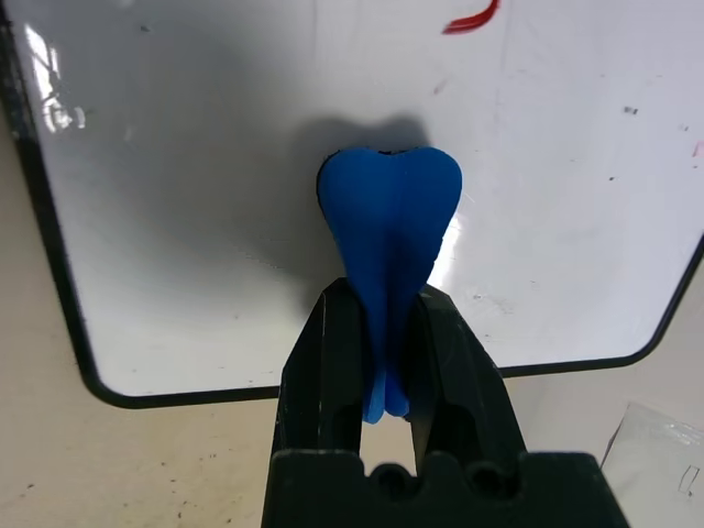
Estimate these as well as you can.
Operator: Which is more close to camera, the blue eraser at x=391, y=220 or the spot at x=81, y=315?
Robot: blue eraser at x=391, y=220
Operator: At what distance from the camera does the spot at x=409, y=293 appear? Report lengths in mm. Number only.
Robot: 109
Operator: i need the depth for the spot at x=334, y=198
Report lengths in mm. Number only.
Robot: 108
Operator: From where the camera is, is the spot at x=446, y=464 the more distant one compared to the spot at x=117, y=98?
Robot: No.
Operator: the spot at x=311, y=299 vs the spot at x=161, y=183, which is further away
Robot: spot at x=311, y=299
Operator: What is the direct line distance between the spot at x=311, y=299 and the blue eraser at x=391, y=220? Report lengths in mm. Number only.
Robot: 53
